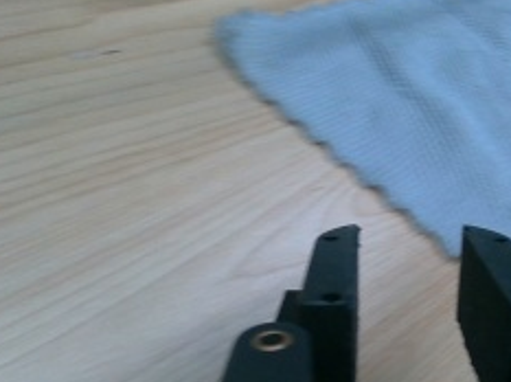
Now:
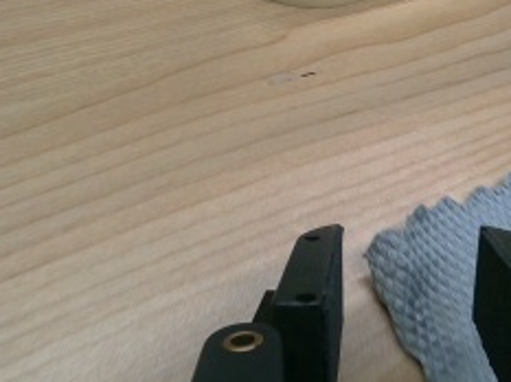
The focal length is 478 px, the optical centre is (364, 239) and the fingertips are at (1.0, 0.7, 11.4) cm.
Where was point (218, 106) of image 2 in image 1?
[14, 77]
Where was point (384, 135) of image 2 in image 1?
[176, 102]
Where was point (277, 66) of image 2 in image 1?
[80, 45]
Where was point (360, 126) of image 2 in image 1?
[154, 94]
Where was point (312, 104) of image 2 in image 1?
[111, 76]
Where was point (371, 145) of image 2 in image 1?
[162, 111]
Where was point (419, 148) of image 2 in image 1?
[209, 112]
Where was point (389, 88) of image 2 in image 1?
[188, 65]
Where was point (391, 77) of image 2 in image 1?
[192, 56]
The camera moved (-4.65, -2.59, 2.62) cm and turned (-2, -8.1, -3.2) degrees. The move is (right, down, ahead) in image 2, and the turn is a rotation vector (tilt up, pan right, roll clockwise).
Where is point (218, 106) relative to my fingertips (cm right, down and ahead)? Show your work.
Same point in image 1: (14, 77)
Lens distortion: small
Corrected for the turn = (14, 77) rotated by (2, 8.1, 3.2) degrees = (114, 57)
Disparity in x = 114 − 218 = -104 px
Pixels from centre = 114 − 364 = -250 px
Depth = (focal length × move right − pixels from centre × move ahead) ÷ disparity = (478 × (-4.65) − (-250) × 2.62) ÷ (-104) = (-2222.7 − (-655)) ÷ (-104) = -1567.7 ÷ (-104) = 15.1 cm
Right of the camera = (x − centre x) × depth ÷ focal length = (218 − 364) × 15.1 ÷ 478 = -4.6 cm
Down from the camera = (y − centre y) × depth ÷ focal length = (106 − 239) × 15.1 ÷ 478 = -4.2 cm
From the fingertips = (right, down, depth) − fingertips = (-4.6, -4.2, 15.1) − (1.0, 0.7, 11.4) = (-5.6, -4.9, 3.7) cm
Between the fingers? no
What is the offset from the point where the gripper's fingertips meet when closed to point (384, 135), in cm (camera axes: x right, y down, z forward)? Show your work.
Same point in image 1: (176, 102)
Lens distortion: small
Corrected for the turn = (176, 102) rotated by (2, 8.1, 3.2) degrees = (257, 82)
Disparity in x = 257 − 384 = -127 px
Pixels from centre = 257 − 364 = -107 px
Depth = (focal length × move right − pixels from centre × move ahead) ÷ disparity = (478 × (-4.65) − (-107) × 2.62) ÷ (-127) = (-2222.7 − (-280.34)) ÷ (-127) = -1942.36 ÷ (-127) = 15.3 cm
Right of the camera = (x − centre x) × depth ÷ focal length = (384 − 364) × 15.3 ÷ 478 = 0.6 cm
Down from the camera = (y − centre y) × depth ÷ focal length = (135 − 239) × 15.3 ÷ 478 = -3.3 cm
From the fingertips = (right, down, depth) − fingertips = (0.6, -3.3, 15.3) − (1.0, 0.7, 11.4) = (-0.4, -4.0, 3.9) cm
Between the fingers? no
